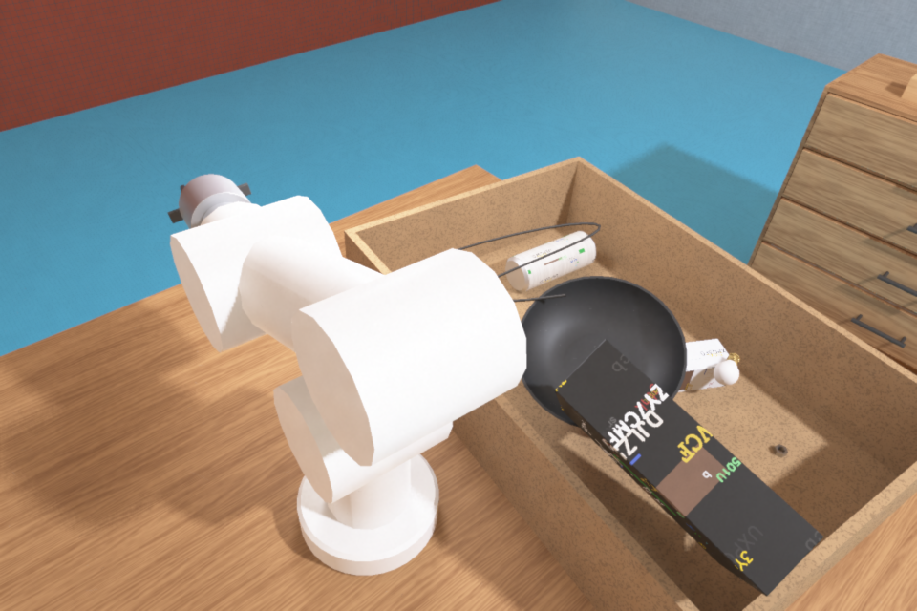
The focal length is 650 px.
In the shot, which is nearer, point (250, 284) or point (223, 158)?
point (250, 284)

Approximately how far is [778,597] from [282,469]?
482 millimetres

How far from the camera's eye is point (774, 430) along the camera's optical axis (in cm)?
77.0

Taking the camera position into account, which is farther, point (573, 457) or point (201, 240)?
point (573, 457)

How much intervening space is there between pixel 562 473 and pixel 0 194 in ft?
7.445

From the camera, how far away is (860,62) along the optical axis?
3258 millimetres

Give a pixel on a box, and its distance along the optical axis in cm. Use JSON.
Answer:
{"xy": [686, 470], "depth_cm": 47.2}

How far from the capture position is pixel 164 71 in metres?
2.728

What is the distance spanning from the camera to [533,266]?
0.906m

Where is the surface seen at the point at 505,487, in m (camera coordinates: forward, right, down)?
(0.680, 0.049, 0.190)

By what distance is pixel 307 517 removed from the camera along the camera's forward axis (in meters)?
0.621

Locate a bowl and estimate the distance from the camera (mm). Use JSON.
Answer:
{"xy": [593, 321], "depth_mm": 755}

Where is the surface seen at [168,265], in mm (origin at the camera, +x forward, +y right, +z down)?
(1889, -841, -115)

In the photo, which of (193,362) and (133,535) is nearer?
(133,535)

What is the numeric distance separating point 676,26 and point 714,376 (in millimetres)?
3484

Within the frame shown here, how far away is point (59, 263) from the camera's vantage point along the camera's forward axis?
6.140ft

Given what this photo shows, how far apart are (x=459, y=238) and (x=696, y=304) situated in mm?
342

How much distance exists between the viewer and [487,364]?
403 mm

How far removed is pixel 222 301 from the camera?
0.512 m
